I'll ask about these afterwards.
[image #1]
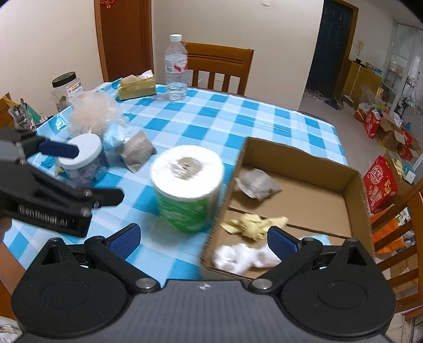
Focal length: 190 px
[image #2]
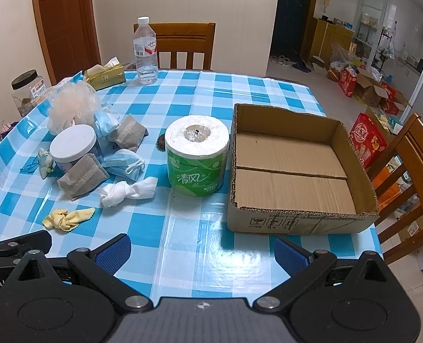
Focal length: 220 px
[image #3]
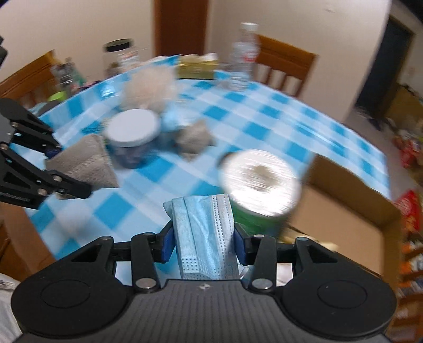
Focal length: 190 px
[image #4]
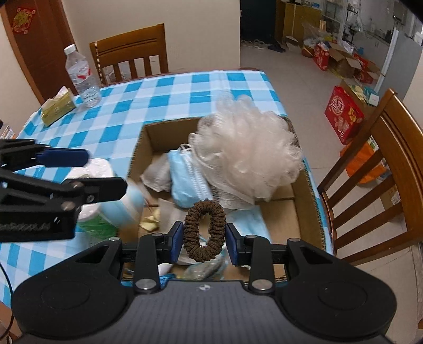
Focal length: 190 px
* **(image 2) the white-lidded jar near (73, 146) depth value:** 34.9 cm
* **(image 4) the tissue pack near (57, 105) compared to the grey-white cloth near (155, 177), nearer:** The grey-white cloth
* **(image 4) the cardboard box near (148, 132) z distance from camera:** 33.4 cm
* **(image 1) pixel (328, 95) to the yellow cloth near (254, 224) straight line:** 380.3 cm
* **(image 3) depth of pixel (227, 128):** 45.0 cm
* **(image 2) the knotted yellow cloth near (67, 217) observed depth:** 31.4 cm
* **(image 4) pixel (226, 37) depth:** 162.0 cm
